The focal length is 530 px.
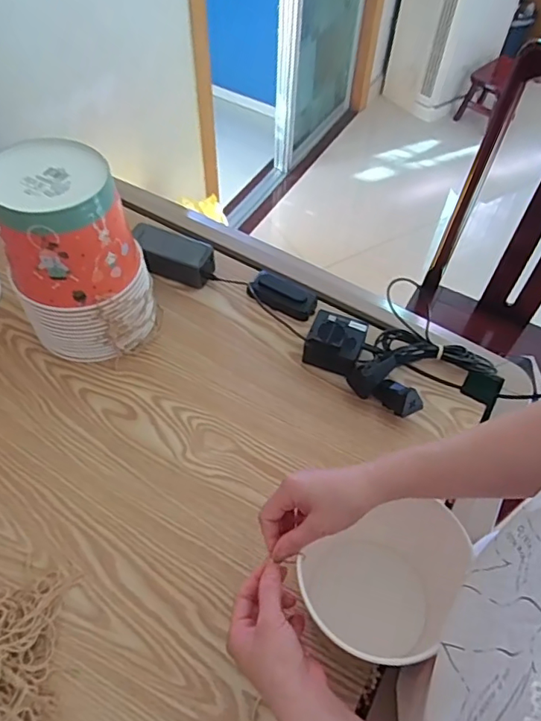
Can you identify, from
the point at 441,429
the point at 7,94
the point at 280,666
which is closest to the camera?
the point at 280,666

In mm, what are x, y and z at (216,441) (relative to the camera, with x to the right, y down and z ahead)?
(-66, 107, 693)

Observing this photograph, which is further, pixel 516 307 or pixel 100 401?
pixel 516 307

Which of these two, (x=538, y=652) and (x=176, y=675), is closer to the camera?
(x=538, y=652)

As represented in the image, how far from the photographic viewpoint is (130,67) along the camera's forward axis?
1.390 m

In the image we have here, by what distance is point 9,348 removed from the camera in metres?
0.763

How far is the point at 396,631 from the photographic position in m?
0.563

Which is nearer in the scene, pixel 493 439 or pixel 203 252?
pixel 493 439

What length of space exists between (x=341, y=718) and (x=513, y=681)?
0.154 m

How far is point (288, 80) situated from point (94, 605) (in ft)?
6.806

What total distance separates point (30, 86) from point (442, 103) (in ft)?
6.011

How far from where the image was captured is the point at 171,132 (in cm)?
150.1

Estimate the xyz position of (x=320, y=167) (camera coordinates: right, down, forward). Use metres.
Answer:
(0.214, -0.783, 2.197)

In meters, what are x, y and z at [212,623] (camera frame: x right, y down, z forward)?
(-0.059, 0.281, 0.564)

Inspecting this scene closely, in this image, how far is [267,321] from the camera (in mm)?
808

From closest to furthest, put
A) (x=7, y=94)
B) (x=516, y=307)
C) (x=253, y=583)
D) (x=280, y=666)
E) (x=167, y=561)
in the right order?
(x=280, y=666) → (x=253, y=583) → (x=167, y=561) → (x=516, y=307) → (x=7, y=94)

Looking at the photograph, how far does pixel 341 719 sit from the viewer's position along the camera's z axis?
1.280 ft

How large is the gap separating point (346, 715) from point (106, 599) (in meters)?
0.295

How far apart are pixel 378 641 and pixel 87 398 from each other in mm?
464

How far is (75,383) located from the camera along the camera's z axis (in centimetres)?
73.2

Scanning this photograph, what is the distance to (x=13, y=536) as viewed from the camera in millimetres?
613

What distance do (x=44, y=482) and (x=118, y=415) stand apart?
4.57 inches

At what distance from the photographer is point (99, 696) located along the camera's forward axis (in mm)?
523
